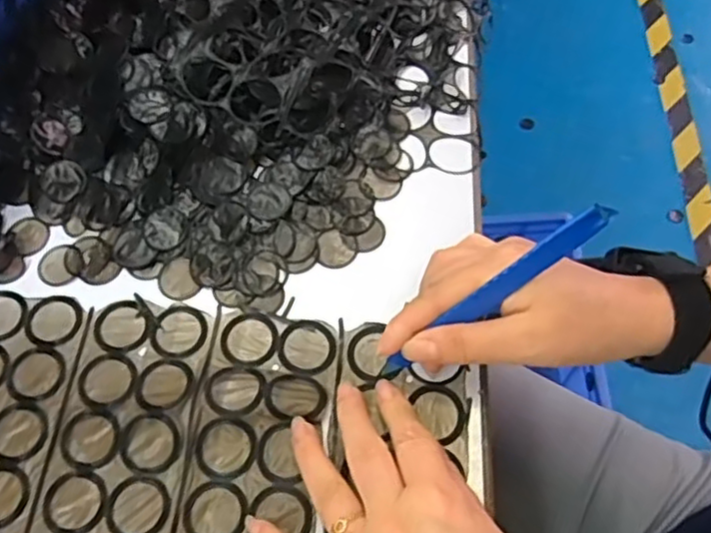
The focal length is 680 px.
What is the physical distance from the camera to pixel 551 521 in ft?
1.55

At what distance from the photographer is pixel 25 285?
40.6 centimetres

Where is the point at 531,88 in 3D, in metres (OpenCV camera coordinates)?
(0.360, -0.364, 1.389)

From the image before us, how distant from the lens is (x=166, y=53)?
45.2 centimetres

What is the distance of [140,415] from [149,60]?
236 mm

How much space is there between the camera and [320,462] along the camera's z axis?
1.112 ft

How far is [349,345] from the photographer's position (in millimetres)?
385

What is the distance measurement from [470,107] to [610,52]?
3.754 feet

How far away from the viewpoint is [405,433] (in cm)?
33.6

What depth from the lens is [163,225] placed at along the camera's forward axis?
418 mm

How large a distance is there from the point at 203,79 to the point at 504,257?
0.758ft

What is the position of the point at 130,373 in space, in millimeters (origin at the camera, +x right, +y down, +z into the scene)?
(-127, 61, 382)

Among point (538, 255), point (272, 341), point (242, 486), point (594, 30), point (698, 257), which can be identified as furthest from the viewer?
point (594, 30)

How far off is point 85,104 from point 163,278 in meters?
0.14

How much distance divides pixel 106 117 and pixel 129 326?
13.8 cm

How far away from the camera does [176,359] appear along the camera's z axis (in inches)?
15.19

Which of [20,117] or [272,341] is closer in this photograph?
[272,341]

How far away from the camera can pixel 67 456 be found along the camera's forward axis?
36.1cm

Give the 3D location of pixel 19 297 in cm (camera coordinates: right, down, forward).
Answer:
(-20.0, 1.9, 40.3)

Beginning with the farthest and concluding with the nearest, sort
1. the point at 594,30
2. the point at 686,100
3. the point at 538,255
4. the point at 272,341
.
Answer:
the point at 594,30 → the point at 686,100 → the point at 272,341 → the point at 538,255

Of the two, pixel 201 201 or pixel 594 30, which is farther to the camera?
pixel 594 30

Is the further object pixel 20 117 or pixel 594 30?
pixel 594 30

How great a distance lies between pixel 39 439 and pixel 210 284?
0.408ft
